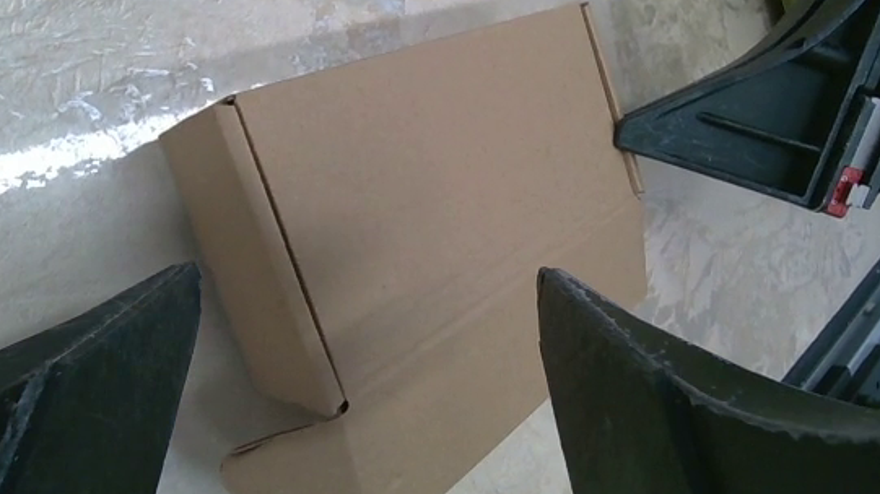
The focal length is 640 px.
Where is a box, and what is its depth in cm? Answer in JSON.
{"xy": [381, 203], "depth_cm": 19.3}
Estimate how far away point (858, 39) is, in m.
0.251
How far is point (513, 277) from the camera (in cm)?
22.8
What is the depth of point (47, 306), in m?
0.188
